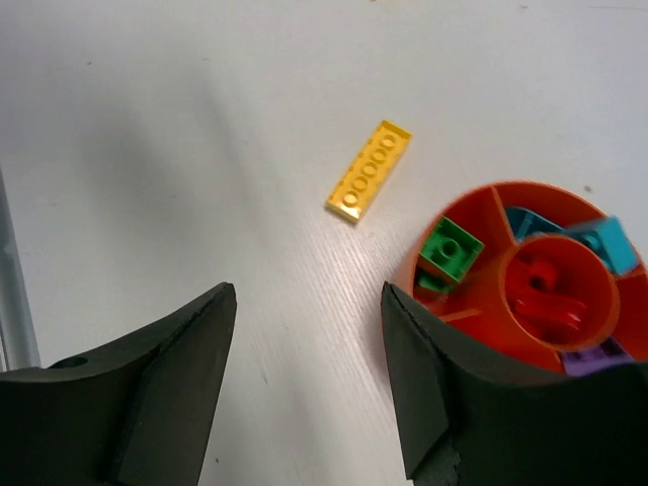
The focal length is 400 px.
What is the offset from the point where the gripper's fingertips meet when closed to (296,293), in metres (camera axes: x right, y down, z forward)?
(-0.016, 0.019, 0.172)

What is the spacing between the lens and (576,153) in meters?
0.363

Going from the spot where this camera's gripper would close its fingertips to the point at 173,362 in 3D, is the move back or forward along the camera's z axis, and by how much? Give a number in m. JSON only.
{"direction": "back", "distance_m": 0.060}

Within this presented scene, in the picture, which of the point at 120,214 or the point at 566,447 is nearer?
the point at 566,447

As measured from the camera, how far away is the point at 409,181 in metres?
0.351

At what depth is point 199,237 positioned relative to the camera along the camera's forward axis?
0.332 metres

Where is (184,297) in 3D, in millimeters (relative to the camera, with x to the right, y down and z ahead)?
(-112, 39, 318)

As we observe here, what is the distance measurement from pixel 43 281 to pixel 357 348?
0.852 ft

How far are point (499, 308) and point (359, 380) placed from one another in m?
0.135

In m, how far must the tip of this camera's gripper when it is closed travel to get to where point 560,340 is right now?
0.157

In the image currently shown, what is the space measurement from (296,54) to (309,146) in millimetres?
102

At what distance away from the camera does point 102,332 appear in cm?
30.8

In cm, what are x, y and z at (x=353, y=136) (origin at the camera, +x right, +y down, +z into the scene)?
(2.7, -10.3, 36.2)

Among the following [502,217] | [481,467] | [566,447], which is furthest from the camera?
[502,217]

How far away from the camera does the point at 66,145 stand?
352 mm

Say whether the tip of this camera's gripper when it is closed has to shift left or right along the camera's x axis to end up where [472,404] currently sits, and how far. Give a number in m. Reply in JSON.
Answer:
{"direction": "right", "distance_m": 0.029}

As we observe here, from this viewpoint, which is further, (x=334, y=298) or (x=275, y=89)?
(x=275, y=89)

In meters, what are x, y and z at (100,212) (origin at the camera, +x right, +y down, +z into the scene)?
(-0.191, -0.031, 0.335)

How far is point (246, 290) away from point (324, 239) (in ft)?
0.251

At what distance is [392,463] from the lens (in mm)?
289

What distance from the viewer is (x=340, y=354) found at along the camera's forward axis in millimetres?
309

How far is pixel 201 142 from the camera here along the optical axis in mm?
356

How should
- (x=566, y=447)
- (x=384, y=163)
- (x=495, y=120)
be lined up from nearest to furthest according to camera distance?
(x=566, y=447)
(x=384, y=163)
(x=495, y=120)

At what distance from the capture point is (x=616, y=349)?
0.727 feet

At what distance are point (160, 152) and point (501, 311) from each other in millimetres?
304

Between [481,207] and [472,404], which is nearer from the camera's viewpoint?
[472,404]

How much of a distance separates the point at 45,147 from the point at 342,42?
11.57 inches
